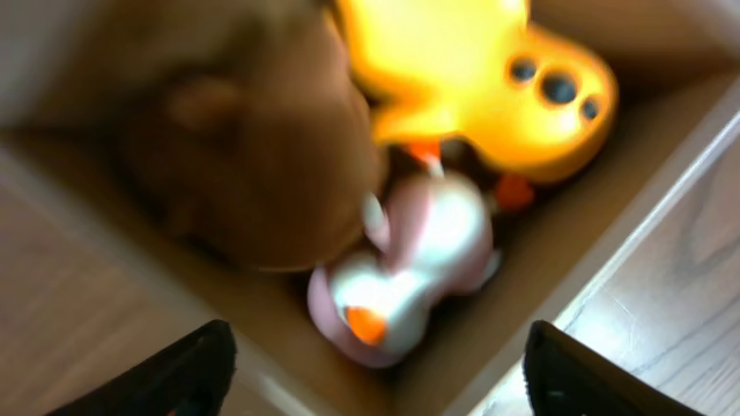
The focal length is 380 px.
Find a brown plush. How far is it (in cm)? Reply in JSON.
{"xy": [250, 154], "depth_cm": 13.9}
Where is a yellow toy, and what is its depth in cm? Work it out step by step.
Location: (479, 79)
Edges: (368, 91), (616, 91)
Size in the image = 616 − 368 = 248 px
True size ≈ 9.9 cm
Distance = focal length × true size ÷ size in the image = 380 × 9.9 ÷ 248 = 15.2 cm
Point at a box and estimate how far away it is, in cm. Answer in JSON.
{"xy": [86, 47], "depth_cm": 13.4}
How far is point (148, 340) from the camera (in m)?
0.221
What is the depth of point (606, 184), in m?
0.140
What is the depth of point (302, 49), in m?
0.136
